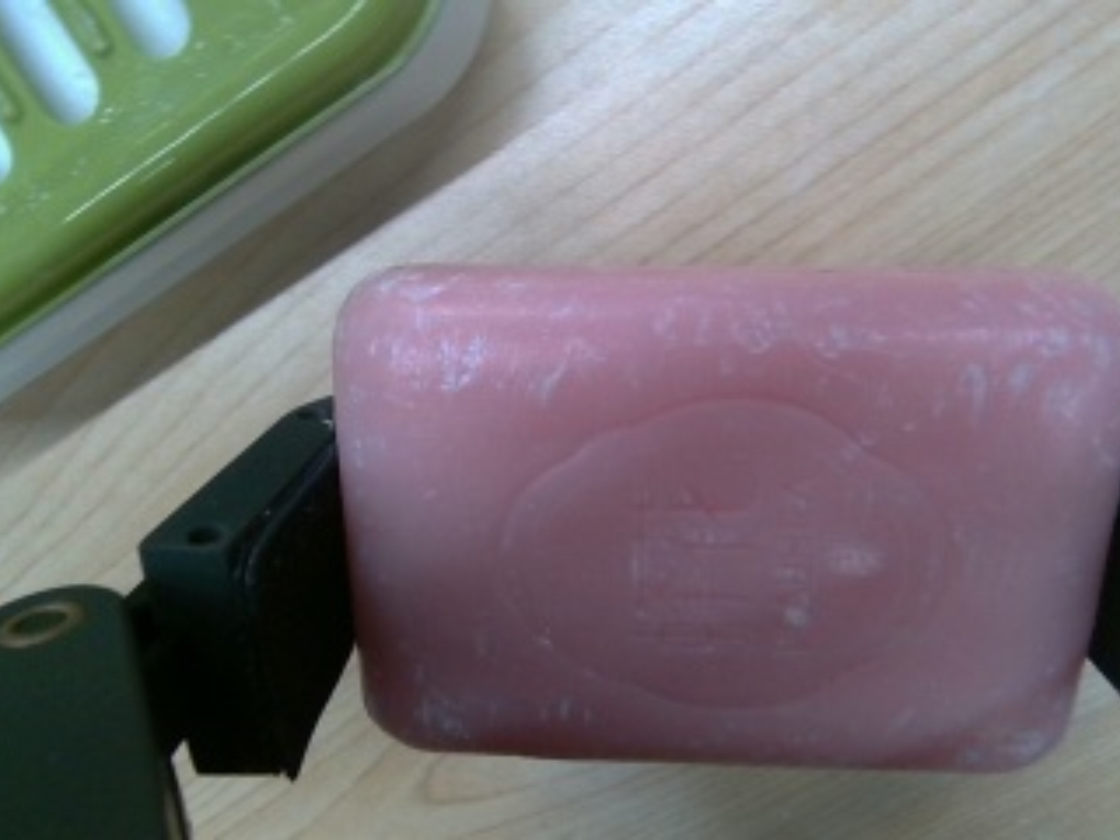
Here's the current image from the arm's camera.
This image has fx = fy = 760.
Query: the pink soap bar, width
Result: Roughly 46 millimetres
Query: camera to the pink soap bar distance pls
Result: Roughly 65 millimetres
Query: how long is the pink soap bar
Result: Roughly 68 millimetres
